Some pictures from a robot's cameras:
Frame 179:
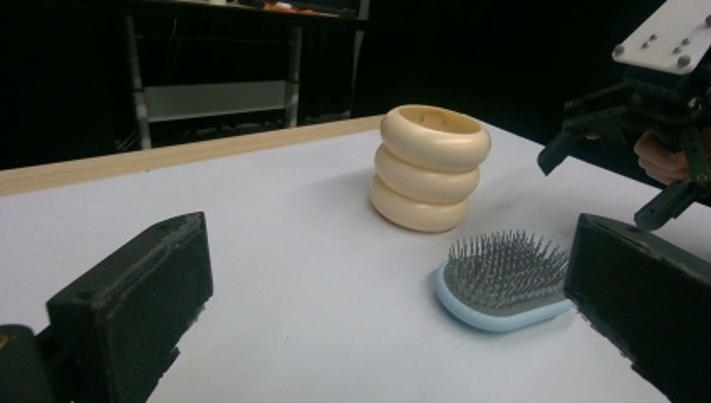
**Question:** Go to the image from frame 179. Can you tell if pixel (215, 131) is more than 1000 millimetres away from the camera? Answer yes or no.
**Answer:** Yes

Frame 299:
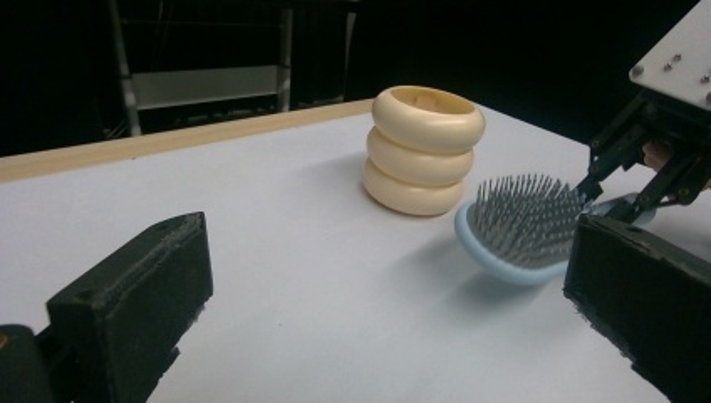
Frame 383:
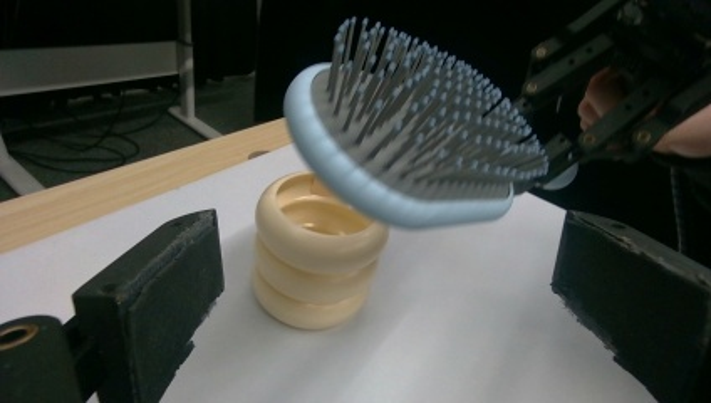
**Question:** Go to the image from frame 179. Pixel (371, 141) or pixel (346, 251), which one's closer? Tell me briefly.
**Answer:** That would be pixel (346, 251).

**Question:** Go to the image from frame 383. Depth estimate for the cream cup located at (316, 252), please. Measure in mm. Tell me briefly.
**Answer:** Maybe 243 millimetres.

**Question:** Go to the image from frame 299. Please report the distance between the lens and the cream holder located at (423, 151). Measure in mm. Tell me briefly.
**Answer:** That's 306 millimetres.

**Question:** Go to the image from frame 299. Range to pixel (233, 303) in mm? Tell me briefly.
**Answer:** 231 millimetres, roughly.

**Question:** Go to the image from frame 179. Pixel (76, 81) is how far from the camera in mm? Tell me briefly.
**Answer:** It's 1122 millimetres away.

